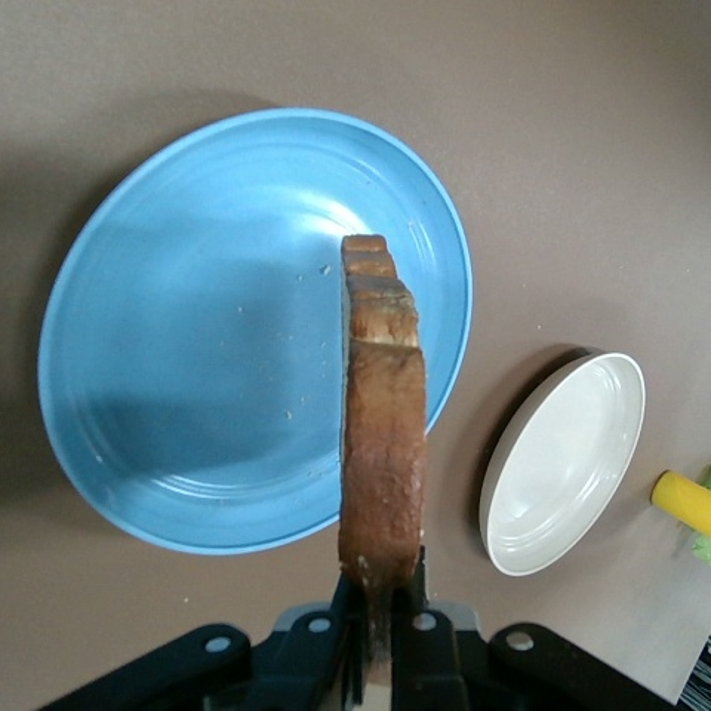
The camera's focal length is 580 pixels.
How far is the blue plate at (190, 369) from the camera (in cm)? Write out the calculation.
Physical span ≈ 19.4 cm
Edge pixels: (83, 493), (421, 161)
Span in the image = √((421 - 83)² + (493 - 161)²) = 474 px
Distance = focal length · physical span / span in the image = 580 · 19.4 / 474 = 23.7 cm
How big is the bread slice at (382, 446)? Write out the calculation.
Physical span ≈ 11.7 cm
Edge pixels: (380, 656), (384, 240)
Span in the image = √((384 - 380)² + (656 - 240)²) = 416 px
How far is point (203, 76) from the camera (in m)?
0.213
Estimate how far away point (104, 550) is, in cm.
25.6
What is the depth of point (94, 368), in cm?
21.2
